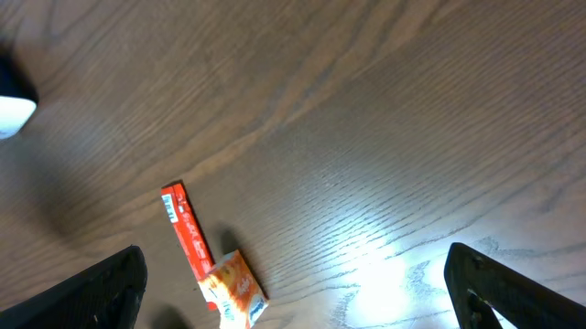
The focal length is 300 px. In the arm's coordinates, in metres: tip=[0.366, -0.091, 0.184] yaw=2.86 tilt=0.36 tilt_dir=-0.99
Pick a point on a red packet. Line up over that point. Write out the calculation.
Red packet: pixel (179, 211)
Going straight down, the gripper lands at: (349, 161)
Offset right in the image ≈ -0.187 m
Offset up in the image ≈ -0.068 m
Image right, in the arm's axes = (cos(yaw), sin(yaw)) = (cos(2.86), sin(2.86)) = (-0.961, 0.278)
Image up, in the arm's axes = (-sin(yaw), cos(yaw)) = (-0.278, -0.961)
Move = offset right * image right + offset up * image up = -0.187 * (-0.961, 0.278) + (-0.068) * (-0.278, -0.961) = (0.199, 0.013) m
New position = tip + move = (0.366, -0.091) + (0.199, 0.013) = (0.565, -0.078) m
Length of the move = sqrt(0.199^2 + 0.013^2) = 0.199 m
Already lined up (within 0.02 m)? 0.199 >= 0.02, so no
